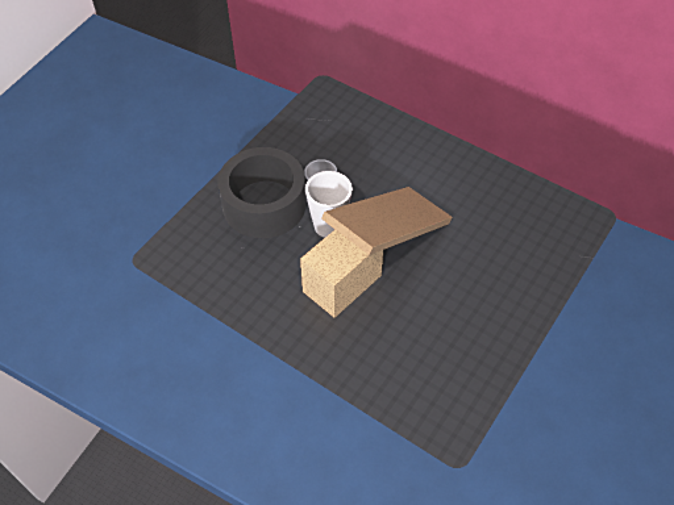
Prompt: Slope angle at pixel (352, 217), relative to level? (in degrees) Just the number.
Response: 31

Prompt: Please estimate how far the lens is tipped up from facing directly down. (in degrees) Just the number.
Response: 35

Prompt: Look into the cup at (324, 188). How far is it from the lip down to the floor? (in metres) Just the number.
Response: 0.065

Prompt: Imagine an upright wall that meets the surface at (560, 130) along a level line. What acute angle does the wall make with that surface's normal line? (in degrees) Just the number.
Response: 90

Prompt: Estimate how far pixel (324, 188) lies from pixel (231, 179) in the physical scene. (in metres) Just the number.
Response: 0.113

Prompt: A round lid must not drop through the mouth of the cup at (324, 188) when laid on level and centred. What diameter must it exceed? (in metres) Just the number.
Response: 0.046

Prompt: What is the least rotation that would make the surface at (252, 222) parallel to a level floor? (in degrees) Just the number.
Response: 90

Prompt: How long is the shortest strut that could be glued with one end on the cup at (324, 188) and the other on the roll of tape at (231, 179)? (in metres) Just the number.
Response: 0.011

